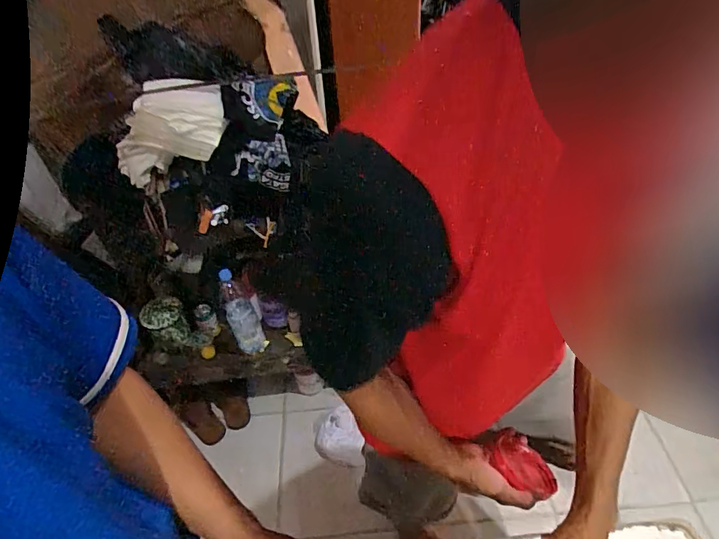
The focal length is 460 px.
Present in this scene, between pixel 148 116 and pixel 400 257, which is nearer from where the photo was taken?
pixel 148 116

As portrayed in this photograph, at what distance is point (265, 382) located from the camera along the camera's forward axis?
162.2cm

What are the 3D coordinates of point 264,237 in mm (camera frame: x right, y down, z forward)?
(-262, -87, 1257)

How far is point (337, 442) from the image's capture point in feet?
4.827

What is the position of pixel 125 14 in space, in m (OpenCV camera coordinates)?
(-0.610, -0.667, 1.193)

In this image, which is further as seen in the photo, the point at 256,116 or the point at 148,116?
the point at 256,116

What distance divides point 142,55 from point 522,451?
130.8 centimetres

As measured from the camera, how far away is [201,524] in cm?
45.7

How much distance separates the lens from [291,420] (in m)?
1.572

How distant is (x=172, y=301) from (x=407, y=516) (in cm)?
94.7

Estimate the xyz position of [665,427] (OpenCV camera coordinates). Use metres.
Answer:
(0.955, 0.493, 1.426)

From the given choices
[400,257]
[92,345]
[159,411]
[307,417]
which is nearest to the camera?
[92,345]

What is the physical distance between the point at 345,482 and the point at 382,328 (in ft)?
1.589

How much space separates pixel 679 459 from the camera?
4.637ft

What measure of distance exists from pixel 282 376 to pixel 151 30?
1106 millimetres

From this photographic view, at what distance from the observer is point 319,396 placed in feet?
5.265

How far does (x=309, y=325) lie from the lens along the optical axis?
1476 millimetres

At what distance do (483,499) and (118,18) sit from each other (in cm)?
161.8

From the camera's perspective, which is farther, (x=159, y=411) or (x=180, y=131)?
(x=180, y=131)

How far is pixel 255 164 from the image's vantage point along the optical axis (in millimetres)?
1182

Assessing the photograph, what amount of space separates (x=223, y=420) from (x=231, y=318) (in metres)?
0.423

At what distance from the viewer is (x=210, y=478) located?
18.86 inches

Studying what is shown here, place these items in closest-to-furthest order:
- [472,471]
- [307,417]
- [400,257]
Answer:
[472,471]
[400,257]
[307,417]
